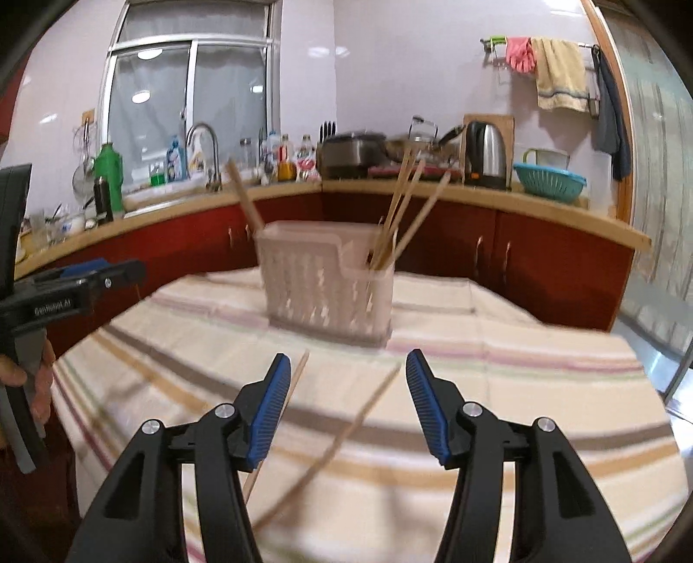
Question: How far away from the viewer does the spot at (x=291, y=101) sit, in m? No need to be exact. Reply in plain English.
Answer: Roughly 1.33 metres.

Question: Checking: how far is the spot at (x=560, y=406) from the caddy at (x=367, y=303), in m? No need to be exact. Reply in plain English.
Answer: Straight line: 0.27 metres.

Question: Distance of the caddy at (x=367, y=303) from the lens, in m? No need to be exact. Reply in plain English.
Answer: The caddy at (x=367, y=303) sits about 0.31 metres away.

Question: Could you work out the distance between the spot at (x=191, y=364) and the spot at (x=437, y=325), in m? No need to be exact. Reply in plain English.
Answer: ~0.36 metres

